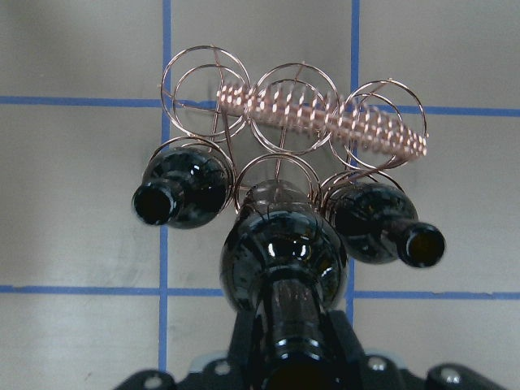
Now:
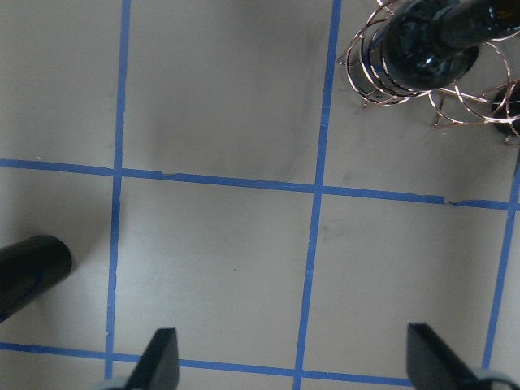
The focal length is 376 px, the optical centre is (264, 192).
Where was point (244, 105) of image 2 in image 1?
[86, 218]
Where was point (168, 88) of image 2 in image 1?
[13, 207]
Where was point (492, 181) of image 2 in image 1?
hidden
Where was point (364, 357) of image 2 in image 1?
out of view
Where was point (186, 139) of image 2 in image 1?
[33, 253]
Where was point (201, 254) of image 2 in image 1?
[55, 363]
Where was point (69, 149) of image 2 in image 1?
out of view
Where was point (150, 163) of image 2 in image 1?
[0, 278]
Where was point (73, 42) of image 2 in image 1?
out of view
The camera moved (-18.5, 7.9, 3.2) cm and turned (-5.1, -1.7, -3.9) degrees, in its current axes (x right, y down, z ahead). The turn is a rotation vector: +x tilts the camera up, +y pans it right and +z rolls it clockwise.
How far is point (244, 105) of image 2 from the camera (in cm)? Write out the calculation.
Match in image 1: (86, 218)
Lens distortion: small
Without the rotation = (86, 218) rotated by (5.1, 1.7, 3.9) degrees = (99, 173)
Parallax in x = 99 − 244 = -145 px
Pixels from centre = 99 − 264 = -165 px
Depth = (focal length × move right − pixels from centre × move ahead) / parallax = (376 × (-18.5) − (-165) × 3.2) / (-145) = (-6956 − (-528)) / (-145) = -6428 / (-145) = 44.3 cm
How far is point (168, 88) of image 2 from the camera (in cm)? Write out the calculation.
Match in image 1: (13, 207)
Lens distortion: small
Without the rotation = (13, 207) rotated by (5.1, 1.7, 3.9) degrees = (29, 157)
Parallax in x = 29 − 168 = -139 px
Pixels from centre = 29 − 264 = -235 px
Depth = (focal length × move right − pixels from centre × move ahead) / parallax = (376 × (-18.5) − (-235) × 3.2) / (-139) = (-6956 − (-752)) / (-139) = -6204 / (-139) = 44.6 cm
